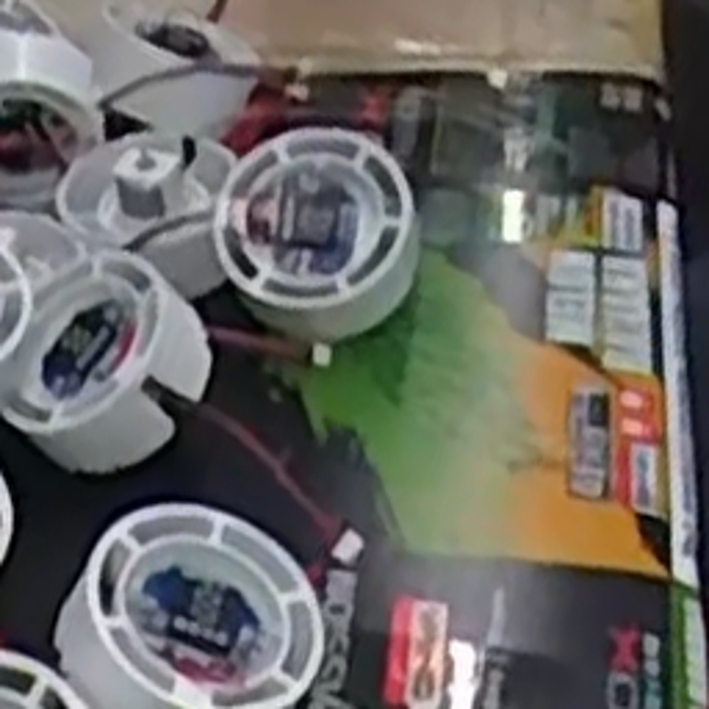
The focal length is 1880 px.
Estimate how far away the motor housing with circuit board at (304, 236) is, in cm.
52.9
